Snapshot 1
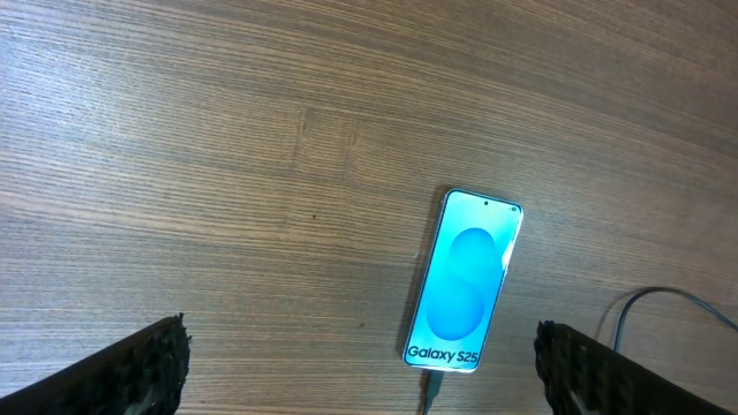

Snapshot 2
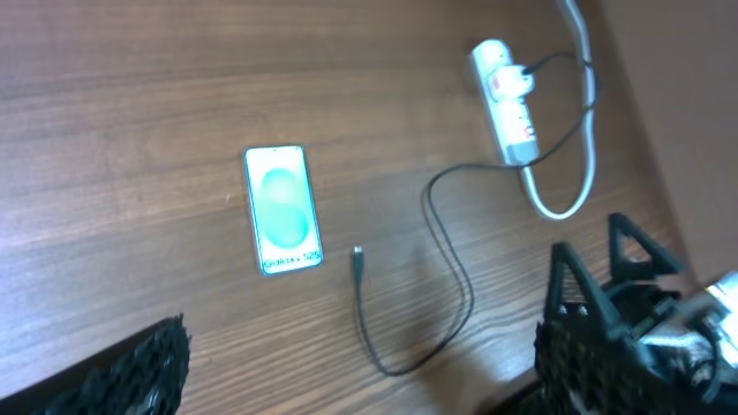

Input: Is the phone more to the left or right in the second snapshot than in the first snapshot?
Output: left
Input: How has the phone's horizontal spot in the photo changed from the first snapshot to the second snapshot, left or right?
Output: left
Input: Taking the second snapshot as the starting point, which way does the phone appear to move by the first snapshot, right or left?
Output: right
